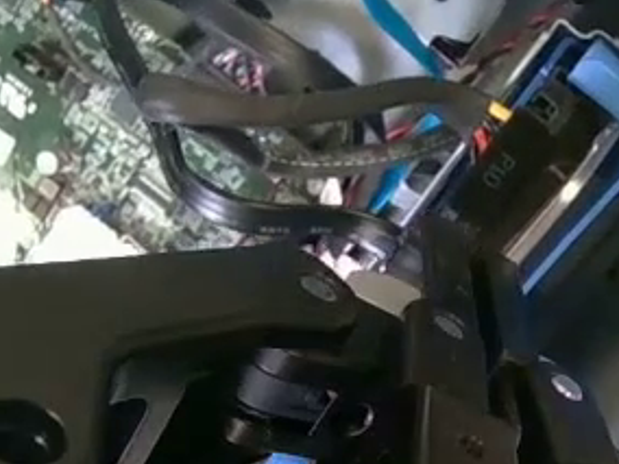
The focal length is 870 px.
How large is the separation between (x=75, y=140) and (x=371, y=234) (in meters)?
0.205

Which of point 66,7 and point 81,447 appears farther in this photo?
point 66,7

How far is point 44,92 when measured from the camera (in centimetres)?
33.6

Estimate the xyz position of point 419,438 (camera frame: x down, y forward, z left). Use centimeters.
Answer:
(2.2, 9.0, -1.2)

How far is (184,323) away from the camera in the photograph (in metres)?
0.098

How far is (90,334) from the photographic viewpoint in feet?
0.294

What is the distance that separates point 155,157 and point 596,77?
208mm

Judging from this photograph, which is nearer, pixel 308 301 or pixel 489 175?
pixel 308 301

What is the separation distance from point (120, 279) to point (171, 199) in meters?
0.232

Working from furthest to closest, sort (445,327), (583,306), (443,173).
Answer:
1. (583,306)
2. (443,173)
3. (445,327)

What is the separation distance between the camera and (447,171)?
0.571 ft

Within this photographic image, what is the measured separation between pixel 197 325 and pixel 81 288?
1.3 centimetres

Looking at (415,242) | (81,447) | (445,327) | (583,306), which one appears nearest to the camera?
(81,447)

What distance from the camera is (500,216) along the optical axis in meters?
0.170

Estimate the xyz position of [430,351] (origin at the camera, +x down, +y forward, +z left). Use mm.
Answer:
(16, 112, -16)

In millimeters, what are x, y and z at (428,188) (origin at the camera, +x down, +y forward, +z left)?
(-9, 179, -25)

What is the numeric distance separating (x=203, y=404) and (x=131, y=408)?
0.012 meters

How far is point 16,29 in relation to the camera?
33.4cm

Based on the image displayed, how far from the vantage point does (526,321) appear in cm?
14.0

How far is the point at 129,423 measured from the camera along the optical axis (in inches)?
3.86

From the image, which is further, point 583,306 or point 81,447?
point 583,306

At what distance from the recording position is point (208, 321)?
100 mm
